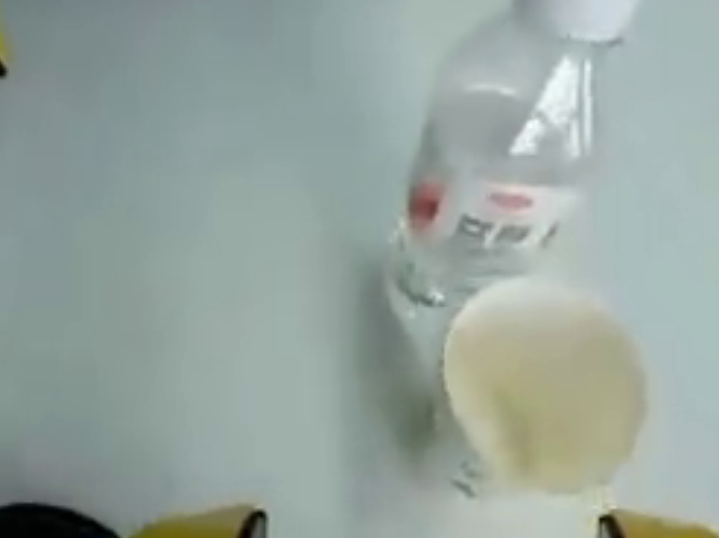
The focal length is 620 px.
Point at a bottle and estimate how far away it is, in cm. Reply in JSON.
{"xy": [507, 141], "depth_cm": 17.7}
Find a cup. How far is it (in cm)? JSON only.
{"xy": [542, 369], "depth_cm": 18.9}
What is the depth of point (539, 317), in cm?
19.9
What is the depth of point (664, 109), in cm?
42.0
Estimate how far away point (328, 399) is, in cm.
24.8
